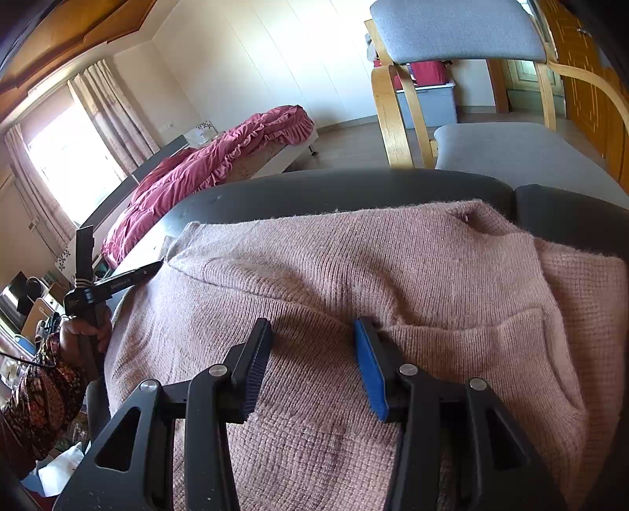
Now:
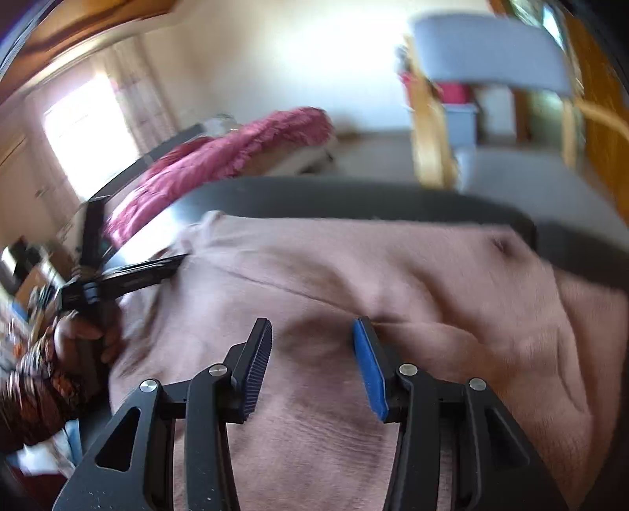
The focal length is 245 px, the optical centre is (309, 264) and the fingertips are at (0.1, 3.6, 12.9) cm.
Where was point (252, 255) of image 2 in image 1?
[217, 261]
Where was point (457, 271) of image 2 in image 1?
[418, 253]
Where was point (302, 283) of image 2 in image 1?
[261, 284]
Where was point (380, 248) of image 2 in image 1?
[335, 240]
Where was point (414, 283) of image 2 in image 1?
[373, 273]
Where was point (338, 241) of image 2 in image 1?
[295, 238]
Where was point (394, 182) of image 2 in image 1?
[366, 169]
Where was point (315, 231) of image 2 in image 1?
[274, 230]
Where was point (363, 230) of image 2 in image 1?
[318, 224]
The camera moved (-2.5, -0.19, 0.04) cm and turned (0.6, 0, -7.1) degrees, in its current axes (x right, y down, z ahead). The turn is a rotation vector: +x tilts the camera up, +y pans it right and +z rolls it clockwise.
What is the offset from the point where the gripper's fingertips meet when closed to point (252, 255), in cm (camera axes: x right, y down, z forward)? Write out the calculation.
In image 1: (217, 261)
Lens distortion: too large to triangulate
Estimated depth ≈ 18.2 cm
Right of the camera = (x - centre x) * depth / focal length = (252 - 309) * 18.2 / 245 = -4.2 cm
Down from the camera = (y - centre y) * depth / focal length = (255 - 264) * 18.2 / 245 = -0.7 cm
Offset = (right, down, depth) - fingertips = (-4.2, -0.7, 18.2) - (0.1, 3.6, 12.9) = (-4.3, -4.3, 5.3) cm
Between the fingers? no
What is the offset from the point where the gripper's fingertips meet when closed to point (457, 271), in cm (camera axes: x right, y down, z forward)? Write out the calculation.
In image 1: (418, 253)
Lens distortion: too large to triangulate
Estimated depth ≈ 12.3 cm
Right of the camera ≈ 8.6 cm
Down from the camera ≈ 0.4 cm
Offset = (right, down, depth) - fingertips = (8.6, 0.4, 12.3) - (0.1, 3.6, 12.9) = (8.5, -3.2, -0.6) cm
Between the fingers? no
